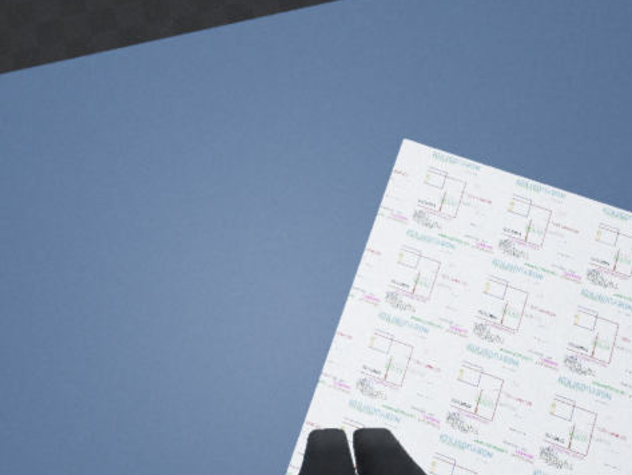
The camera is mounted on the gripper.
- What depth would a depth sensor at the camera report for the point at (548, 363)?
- Roughly 0.360m.
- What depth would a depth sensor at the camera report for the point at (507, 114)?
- Roughly 0.402m.
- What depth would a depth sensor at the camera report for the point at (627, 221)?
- Roughly 0.384m.
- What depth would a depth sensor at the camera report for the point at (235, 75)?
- Roughly 0.406m.
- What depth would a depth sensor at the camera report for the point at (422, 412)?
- Roughly 0.352m.
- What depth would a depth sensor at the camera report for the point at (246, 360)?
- Roughly 0.358m.
